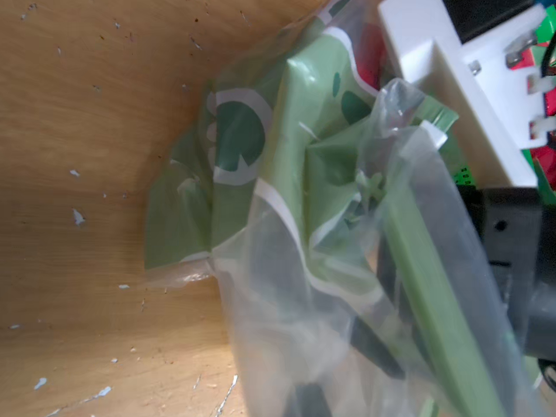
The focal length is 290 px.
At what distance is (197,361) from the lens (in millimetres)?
167

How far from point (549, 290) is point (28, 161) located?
0.717 feet

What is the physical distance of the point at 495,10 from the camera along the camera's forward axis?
102 mm

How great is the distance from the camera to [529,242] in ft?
0.287

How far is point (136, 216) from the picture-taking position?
0.547ft

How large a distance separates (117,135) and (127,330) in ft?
0.322

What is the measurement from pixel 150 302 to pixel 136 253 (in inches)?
1.03

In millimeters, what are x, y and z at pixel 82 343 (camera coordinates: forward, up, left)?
(143, -61, 92)

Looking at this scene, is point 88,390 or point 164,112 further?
point 164,112

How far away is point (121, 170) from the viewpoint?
0.549ft

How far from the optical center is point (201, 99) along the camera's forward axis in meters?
0.201

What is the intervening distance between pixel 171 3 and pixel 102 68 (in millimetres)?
66

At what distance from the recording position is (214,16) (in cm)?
22.0

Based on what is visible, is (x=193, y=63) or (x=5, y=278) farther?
(x=193, y=63)

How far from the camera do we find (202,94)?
20.2cm

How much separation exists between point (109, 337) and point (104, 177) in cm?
7.7

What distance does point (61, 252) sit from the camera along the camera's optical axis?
0.147 meters

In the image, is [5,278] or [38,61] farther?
[38,61]

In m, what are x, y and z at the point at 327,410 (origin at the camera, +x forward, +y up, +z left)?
(0.076, -0.052, -0.014)

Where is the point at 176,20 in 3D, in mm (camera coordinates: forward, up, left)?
(204, 112, 64)

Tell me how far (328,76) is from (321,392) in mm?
102

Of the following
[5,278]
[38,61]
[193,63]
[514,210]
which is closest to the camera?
[514,210]

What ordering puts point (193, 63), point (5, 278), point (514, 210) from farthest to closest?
point (193, 63)
point (5, 278)
point (514, 210)
